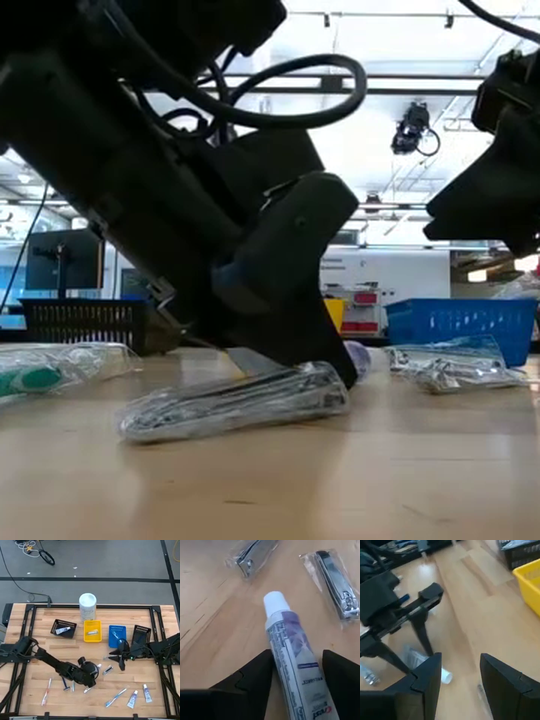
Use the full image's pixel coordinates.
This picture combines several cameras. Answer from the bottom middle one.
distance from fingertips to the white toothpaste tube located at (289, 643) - 0.02 m
